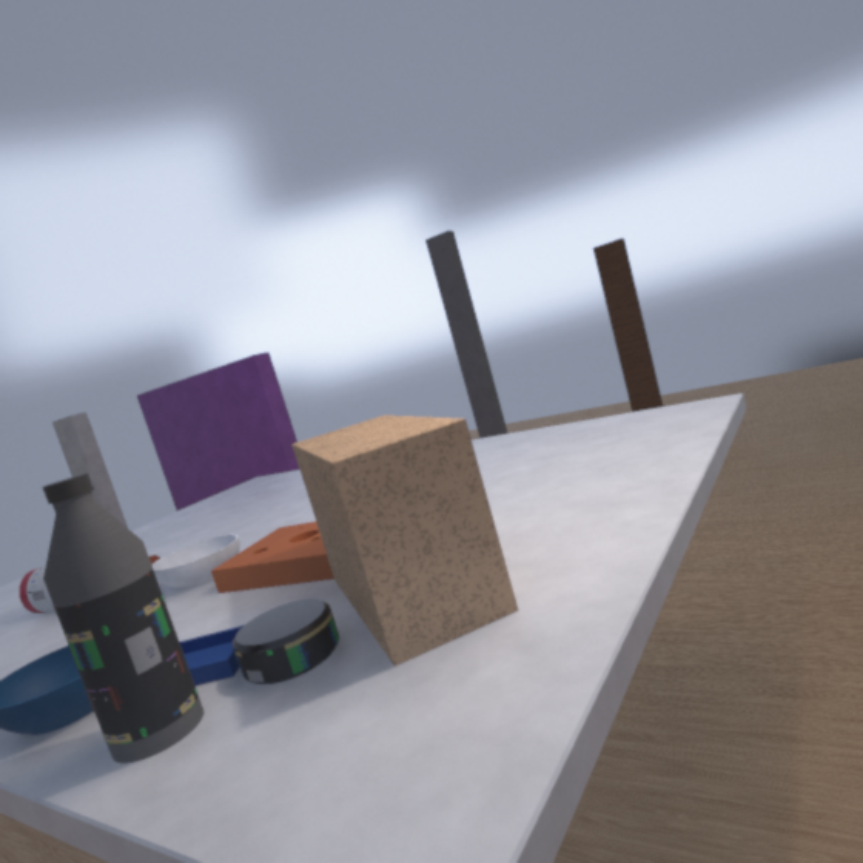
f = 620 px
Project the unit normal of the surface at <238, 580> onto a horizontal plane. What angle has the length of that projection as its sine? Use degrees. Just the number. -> 90
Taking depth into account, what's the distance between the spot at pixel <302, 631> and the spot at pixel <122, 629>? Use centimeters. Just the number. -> 13.1
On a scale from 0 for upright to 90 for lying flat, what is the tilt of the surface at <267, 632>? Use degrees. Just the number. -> 90
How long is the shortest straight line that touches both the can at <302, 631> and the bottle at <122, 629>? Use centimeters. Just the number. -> 3.6
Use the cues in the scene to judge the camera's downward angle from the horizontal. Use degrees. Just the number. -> 8
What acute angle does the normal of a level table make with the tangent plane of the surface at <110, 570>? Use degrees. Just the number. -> 1
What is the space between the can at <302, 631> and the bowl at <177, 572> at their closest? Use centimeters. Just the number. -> 28.7
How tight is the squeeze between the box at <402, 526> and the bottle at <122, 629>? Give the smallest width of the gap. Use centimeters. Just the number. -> 14.2
